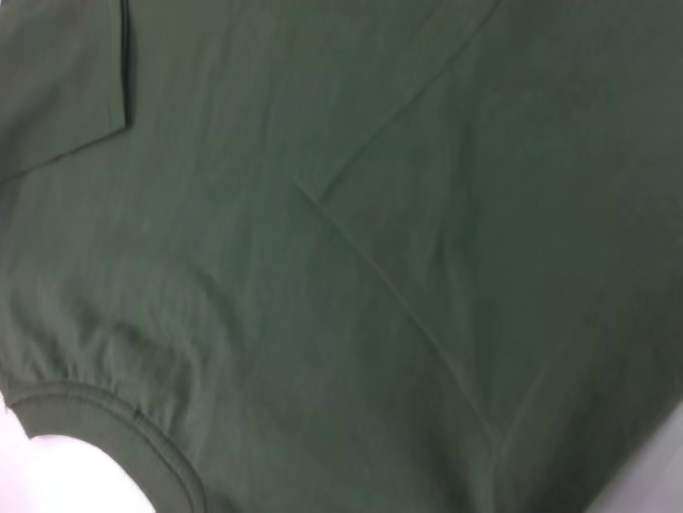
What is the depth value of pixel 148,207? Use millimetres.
Depth: 327 mm.
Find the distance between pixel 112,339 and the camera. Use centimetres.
That's 32.7 cm.
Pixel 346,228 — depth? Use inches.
It's 10.0 in away.
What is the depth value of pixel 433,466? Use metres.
Around 0.218 m.
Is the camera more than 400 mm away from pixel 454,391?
Nope
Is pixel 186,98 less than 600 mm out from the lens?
Yep
